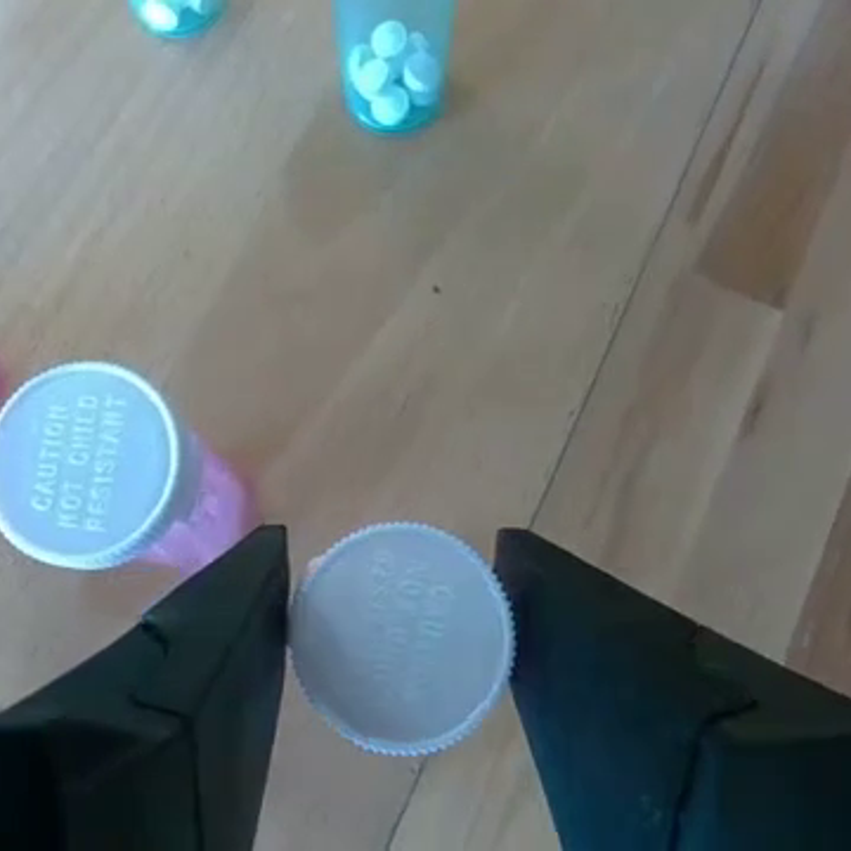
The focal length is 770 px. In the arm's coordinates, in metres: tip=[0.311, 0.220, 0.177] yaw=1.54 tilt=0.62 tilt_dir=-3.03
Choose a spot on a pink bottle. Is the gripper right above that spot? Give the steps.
Pink bottle: pixel (398, 637)
Going straight down, the gripper lands at: (406, 565)
Error right in the image ≈ -0.001 m
Error up in the image ≈ -0.009 m
Image right, in the arm's axes = (cos(yaw), sin(yaw)) = (cos(1.54), sin(1.54)) = (0.031, 1.000)
Image up, in the arm's axes = (-sin(yaw), cos(yaw)) = (-1.000, 0.031)
Move = error right × image right + error up × image up = -0.001 × (0.031, 1.000) + (-0.009) × (-1.000, 0.031) = (0.009, -0.001) m
Goal = tip + move = (0.311, 0.220) + (0.009, -0.001) = (0.320, 0.219) m
Length of the move = √(0.009² + (-0.001)²) = 0.009 m
Lined up (within 0.02 m)? 0.009 < 0.02, so yes
